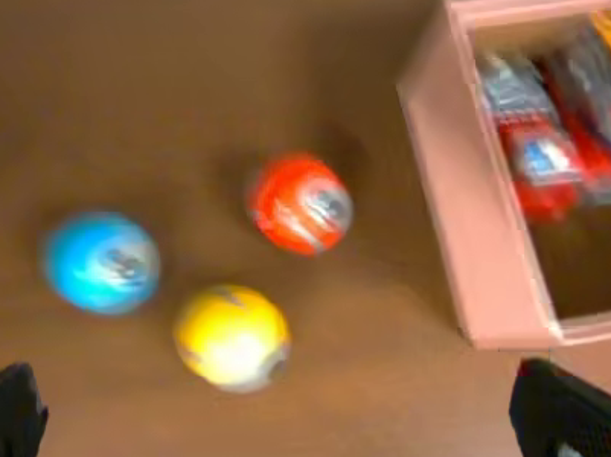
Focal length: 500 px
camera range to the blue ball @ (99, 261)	0.281 m
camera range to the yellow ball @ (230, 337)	0.272 m
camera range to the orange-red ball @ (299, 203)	0.295 m
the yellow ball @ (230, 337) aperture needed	0.064 m
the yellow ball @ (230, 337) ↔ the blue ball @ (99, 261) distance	0.086 m
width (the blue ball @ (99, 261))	0.066 m
